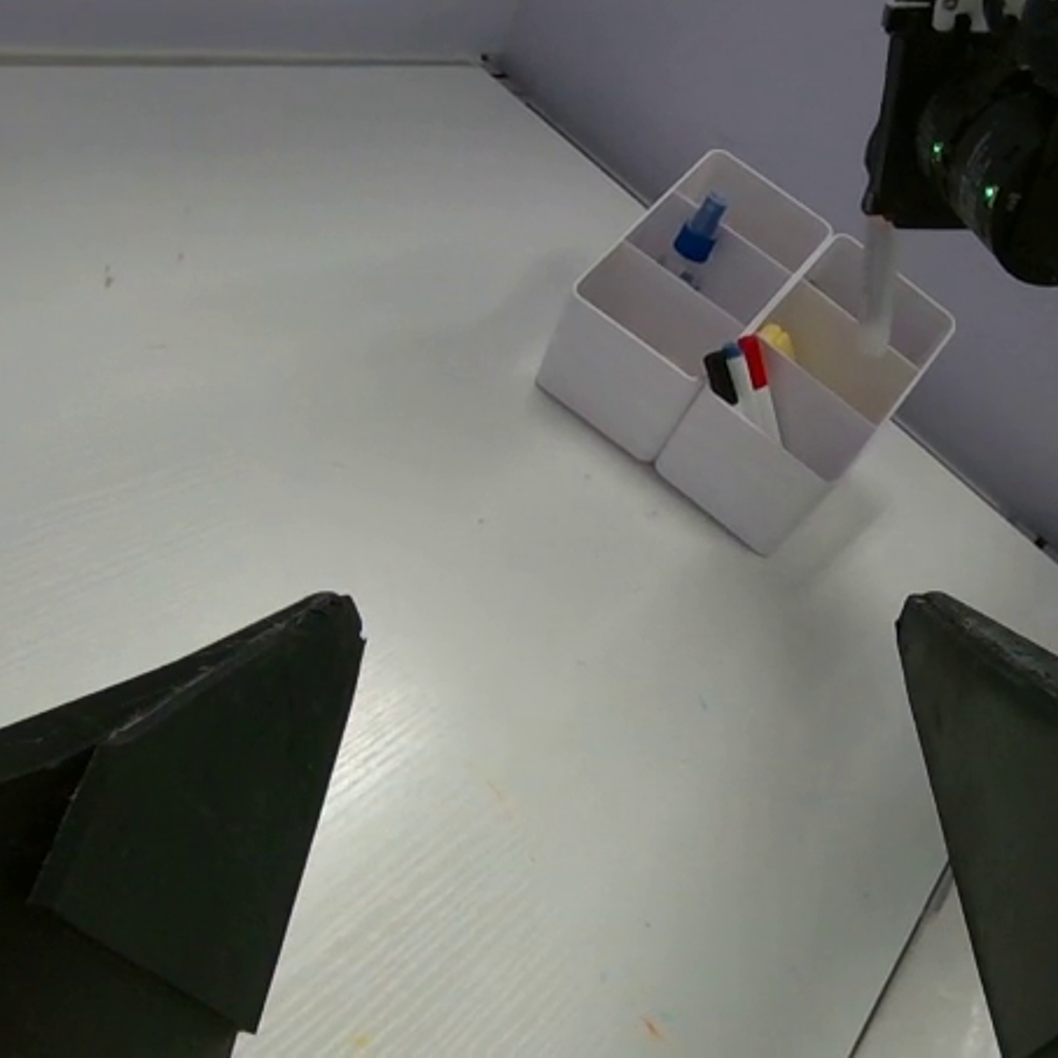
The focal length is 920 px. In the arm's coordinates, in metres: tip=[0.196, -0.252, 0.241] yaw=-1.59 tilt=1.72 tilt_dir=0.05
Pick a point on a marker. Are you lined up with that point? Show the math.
Marker: pixel (753, 346)
Where the gripper would land, going straight down: (344, 1050)
Error right in the image ~ 0.117 m
Error up in the image ~ 0.339 m
Image right, in the arm's axes = (cos(yaw), sin(yaw)) = (cos(-1.59), sin(-1.59)) = (-0.019, -1.000)
Image up, in the arm's axes = (-sin(yaw), cos(yaw)) = (1.000, -0.019)
Move = error right * image right + error up * image up = 0.117 * (-0.019, -1.000) + 0.339 * (1.000, -0.019) = (0.337, -0.123) m
Target = tip + move = (0.196, -0.252) + (0.337, -0.123) = (0.533, -0.375) m
Length of the move = sqrt(0.337**2 + (-0.123)**2) = 0.359 m
Lined up (within 0.02 m)? 0.359 >= 0.02, so no
